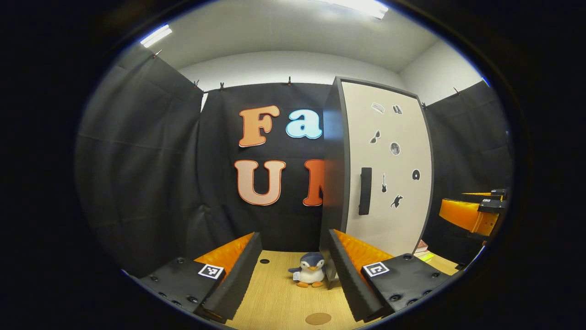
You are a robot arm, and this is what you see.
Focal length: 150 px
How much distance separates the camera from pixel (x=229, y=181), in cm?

92.3 centimetres

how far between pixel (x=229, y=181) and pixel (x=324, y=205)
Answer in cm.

64.0 centimetres

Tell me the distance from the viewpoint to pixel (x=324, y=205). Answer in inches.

27.0 inches

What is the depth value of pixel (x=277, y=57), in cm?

119.4 centimetres

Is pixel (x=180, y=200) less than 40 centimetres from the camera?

no

